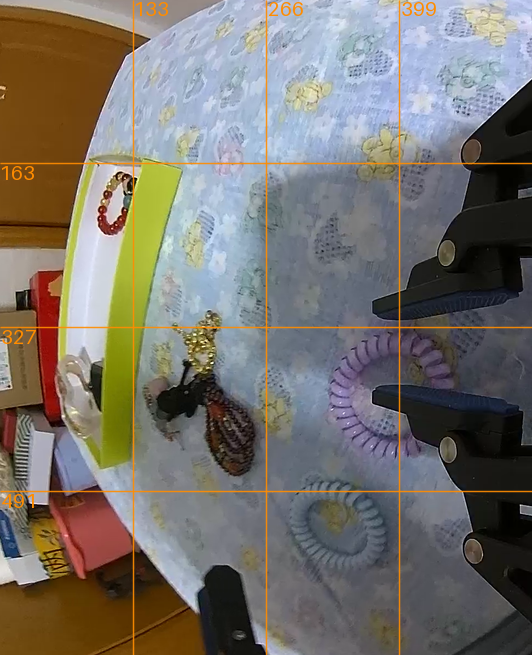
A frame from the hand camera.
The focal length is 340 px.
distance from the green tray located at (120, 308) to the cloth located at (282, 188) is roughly 147mm
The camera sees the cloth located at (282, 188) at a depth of 160mm.
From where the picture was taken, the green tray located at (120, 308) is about 234mm away.
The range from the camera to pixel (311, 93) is 145mm.
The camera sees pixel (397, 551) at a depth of 122mm.
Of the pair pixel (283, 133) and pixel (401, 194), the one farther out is pixel (283, 133).
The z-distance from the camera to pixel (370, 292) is 132mm.
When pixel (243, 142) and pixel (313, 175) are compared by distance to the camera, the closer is pixel (313, 175).
